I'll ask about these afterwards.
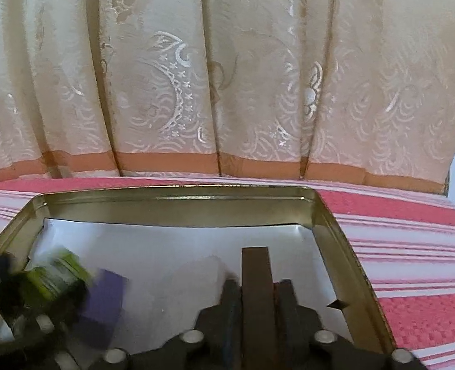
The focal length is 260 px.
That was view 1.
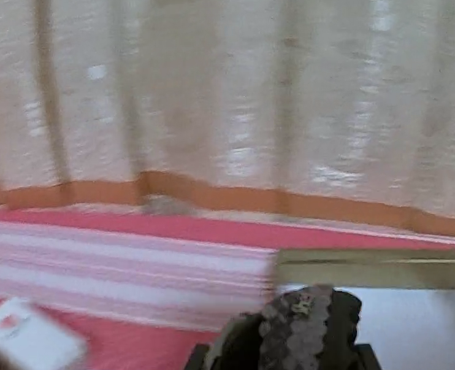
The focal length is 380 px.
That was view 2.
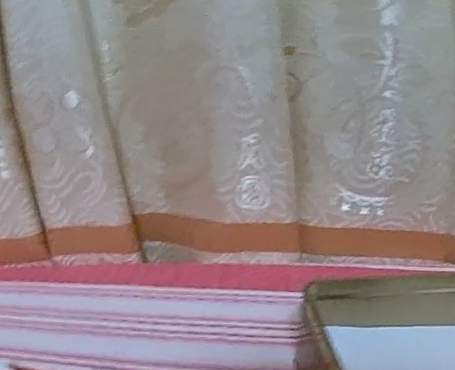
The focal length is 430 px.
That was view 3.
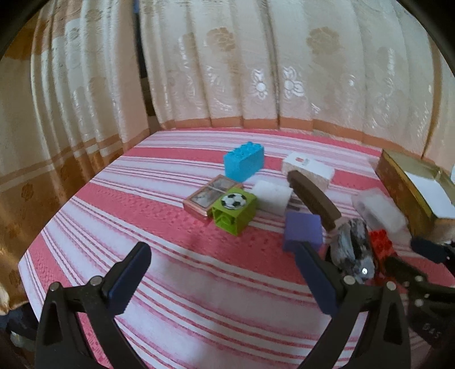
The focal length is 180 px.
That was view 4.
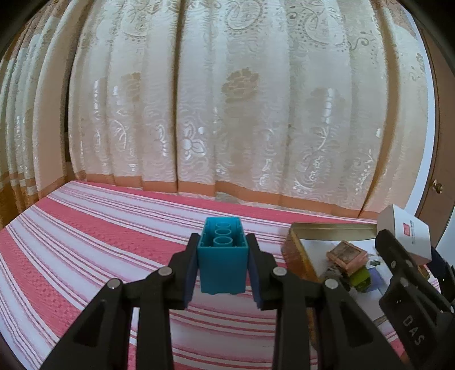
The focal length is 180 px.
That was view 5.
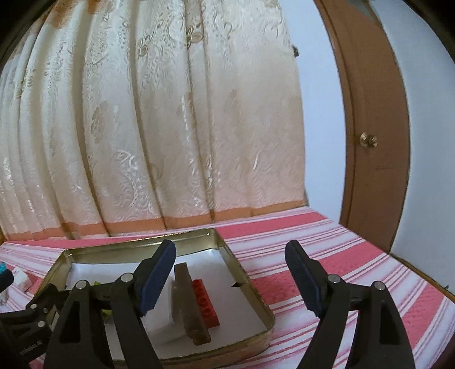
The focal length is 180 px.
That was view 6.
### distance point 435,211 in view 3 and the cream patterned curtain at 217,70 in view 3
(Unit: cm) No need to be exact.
24 centimetres.

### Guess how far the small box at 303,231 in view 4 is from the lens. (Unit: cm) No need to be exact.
15 centimetres.

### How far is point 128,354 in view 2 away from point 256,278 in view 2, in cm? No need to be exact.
13 centimetres.

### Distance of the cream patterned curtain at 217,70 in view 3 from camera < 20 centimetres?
No.

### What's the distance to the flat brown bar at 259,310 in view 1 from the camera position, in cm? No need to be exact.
10 centimetres.

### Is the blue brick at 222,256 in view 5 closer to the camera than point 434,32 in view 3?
Yes.

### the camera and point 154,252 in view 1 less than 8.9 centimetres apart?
No.

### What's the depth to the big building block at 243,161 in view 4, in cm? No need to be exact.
24 centimetres.

